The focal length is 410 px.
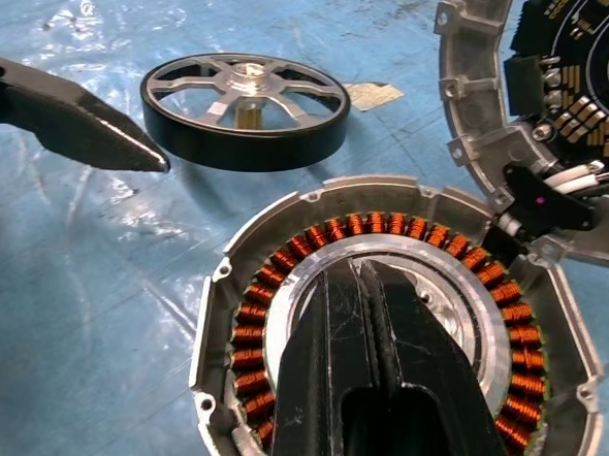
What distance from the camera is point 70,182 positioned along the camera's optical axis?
0.589 feet

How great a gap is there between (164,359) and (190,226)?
53 millimetres

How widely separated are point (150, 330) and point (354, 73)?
6.27 inches

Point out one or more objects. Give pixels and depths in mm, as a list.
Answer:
- small paper scrap (372, 95): 202 mm
- housing (239, 334): 108 mm

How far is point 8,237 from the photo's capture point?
0.163 metres

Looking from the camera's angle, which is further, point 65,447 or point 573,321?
point 65,447

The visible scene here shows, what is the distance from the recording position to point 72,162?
0.187 meters

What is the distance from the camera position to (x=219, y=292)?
11.2cm

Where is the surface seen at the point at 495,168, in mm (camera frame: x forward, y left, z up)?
(109, -51, 16)

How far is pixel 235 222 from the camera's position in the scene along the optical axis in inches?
6.32

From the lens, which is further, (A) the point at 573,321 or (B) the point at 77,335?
(B) the point at 77,335

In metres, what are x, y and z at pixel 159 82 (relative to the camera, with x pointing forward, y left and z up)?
(0.163, 0.058, 0.058)

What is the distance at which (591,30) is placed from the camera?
3.30 inches

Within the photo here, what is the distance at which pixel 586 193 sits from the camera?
0.305 feet

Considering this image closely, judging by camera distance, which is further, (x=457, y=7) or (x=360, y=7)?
(x=360, y=7)

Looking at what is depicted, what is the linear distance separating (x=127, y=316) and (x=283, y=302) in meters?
0.063

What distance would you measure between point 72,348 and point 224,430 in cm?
6.8

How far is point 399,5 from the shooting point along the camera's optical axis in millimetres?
254
